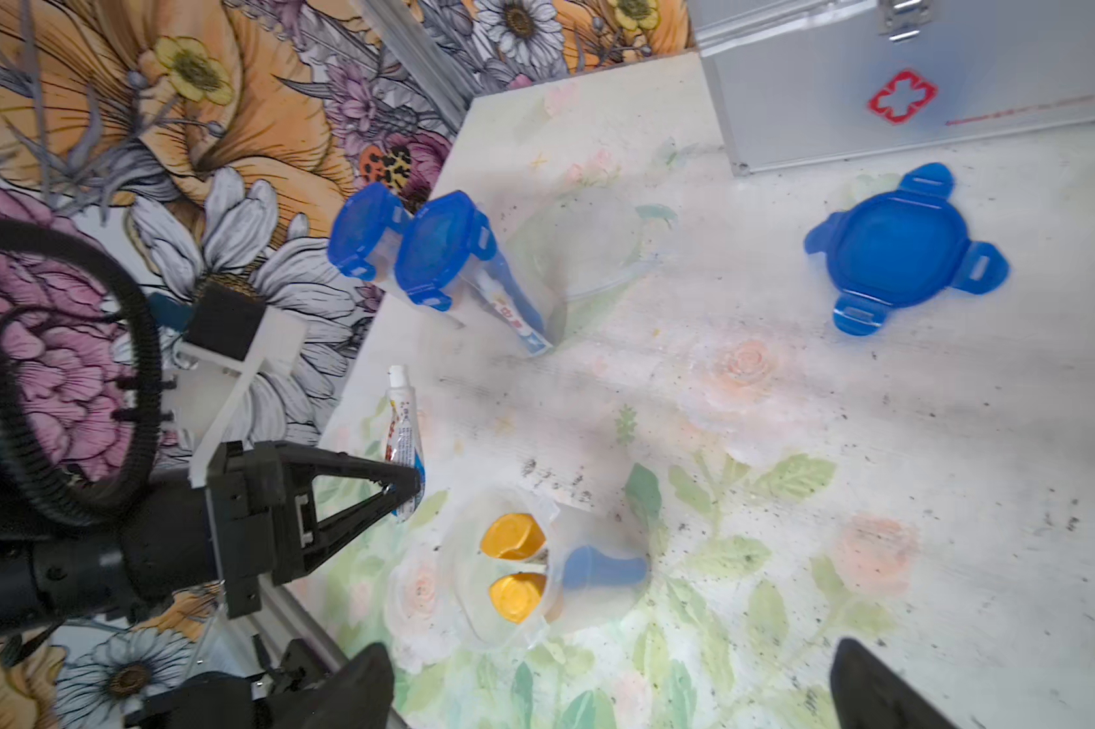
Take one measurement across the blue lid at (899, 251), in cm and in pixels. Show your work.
True span ~ 8.5 cm
Edges: (872, 197), (924, 300)
Apparent span = sqrt((924 - 872)**2 + (300 - 197)**2) = 115 px
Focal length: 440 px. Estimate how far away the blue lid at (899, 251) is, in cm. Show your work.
Distance from the camera = focal length * true span / apparent span = 440 * 8.5 / 115 = 32.5 cm
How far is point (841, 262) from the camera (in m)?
0.33
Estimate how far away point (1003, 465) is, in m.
0.26
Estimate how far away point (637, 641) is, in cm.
33.0
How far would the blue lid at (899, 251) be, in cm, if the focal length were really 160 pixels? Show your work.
Distance from the camera = focal length * true span / apparent span = 160 * 8.5 / 115 = 11.8 cm
